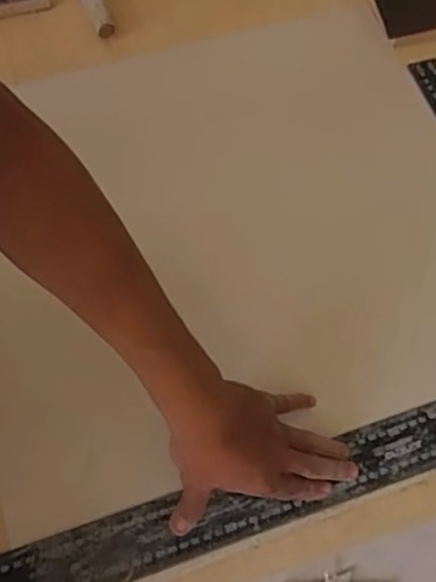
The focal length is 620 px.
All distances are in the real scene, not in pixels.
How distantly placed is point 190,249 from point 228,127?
0.136 metres

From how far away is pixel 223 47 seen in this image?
2.210 ft

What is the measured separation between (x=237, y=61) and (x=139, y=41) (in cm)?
11.8

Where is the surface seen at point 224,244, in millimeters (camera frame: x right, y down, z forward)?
(6, -49, 638)

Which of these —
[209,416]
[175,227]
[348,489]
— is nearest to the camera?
[209,416]

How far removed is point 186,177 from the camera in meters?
0.639

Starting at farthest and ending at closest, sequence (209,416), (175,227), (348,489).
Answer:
(175,227), (348,489), (209,416)

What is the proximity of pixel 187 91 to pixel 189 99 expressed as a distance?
0.036 feet

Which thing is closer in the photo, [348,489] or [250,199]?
[348,489]

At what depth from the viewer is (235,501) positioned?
509 mm

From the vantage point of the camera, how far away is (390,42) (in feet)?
2.295

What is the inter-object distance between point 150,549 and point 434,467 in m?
0.249

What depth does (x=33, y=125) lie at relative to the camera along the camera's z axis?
363 millimetres

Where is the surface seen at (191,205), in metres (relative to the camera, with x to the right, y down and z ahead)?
(-0.028, -0.090, 0.637)

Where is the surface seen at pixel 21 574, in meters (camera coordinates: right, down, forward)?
(-0.152, 0.216, 0.476)

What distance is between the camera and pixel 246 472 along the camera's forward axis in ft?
1.483

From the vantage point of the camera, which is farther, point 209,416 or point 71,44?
point 71,44

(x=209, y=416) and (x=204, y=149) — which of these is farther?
(x=204, y=149)

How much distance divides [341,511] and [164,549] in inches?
5.86

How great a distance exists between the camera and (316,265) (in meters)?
0.633

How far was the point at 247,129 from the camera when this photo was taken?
0.647 metres

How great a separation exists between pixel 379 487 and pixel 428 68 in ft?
1.537

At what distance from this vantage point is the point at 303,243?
63.5 cm
